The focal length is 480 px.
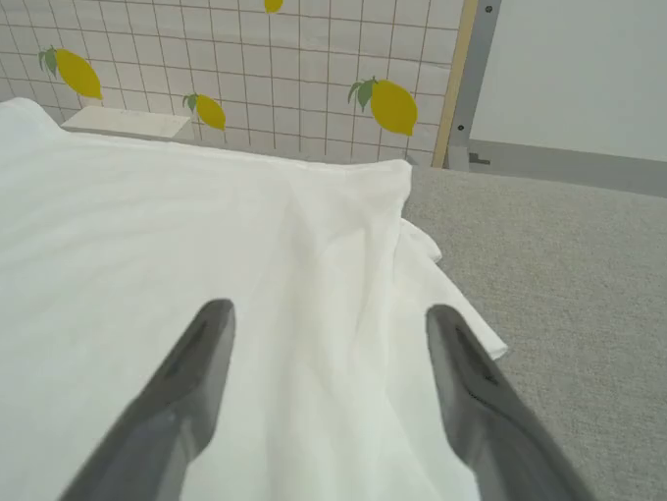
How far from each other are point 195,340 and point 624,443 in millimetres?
186

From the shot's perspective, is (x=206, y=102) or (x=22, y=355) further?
(x=206, y=102)

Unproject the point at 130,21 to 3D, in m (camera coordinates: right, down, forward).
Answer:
(-0.347, -0.393, 0.827)

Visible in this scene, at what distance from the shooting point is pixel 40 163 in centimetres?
33.4

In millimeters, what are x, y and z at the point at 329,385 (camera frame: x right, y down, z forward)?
(-2, 57, 201)

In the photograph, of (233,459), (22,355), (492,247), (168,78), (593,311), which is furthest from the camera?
(168,78)

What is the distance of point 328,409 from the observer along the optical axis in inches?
7.61

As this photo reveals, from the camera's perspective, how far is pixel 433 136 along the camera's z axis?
34.04 inches

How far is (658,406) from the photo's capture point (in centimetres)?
20.9

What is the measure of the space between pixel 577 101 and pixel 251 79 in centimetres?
61.4

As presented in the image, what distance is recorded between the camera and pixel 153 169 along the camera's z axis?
13.22 inches

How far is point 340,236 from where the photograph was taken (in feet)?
0.912

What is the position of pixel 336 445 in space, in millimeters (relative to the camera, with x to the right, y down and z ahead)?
(1, 74, 181)

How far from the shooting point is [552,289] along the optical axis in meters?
0.264

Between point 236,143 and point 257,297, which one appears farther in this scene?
point 236,143

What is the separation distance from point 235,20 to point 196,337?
0.821 metres

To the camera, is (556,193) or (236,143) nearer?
(556,193)

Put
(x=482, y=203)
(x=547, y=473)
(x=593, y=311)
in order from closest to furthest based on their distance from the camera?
1. (x=547, y=473)
2. (x=593, y=311)
3. (x=482, y=203)

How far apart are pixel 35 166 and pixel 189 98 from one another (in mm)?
615

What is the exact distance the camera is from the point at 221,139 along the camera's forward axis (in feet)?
3.087

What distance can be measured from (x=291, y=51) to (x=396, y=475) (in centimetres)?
76.6

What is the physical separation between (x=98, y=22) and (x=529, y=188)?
0.808m

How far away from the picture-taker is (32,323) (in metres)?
0.218
